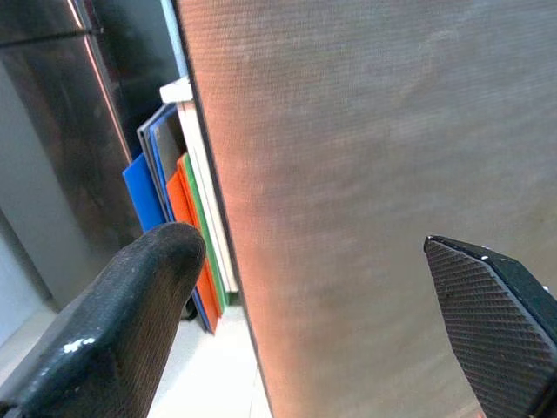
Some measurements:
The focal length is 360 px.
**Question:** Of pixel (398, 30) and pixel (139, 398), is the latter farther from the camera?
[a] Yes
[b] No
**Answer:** [b]

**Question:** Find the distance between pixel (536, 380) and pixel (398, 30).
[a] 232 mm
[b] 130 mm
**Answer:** [b]

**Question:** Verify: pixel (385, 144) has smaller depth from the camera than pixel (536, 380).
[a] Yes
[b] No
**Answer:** [b]

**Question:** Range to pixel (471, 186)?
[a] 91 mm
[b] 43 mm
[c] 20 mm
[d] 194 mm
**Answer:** [d]

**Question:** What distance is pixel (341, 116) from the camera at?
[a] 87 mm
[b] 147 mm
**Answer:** [b]

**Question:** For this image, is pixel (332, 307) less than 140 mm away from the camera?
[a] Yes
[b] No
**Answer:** [b]

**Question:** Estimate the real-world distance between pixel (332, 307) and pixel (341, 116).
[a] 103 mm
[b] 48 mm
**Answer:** [a]

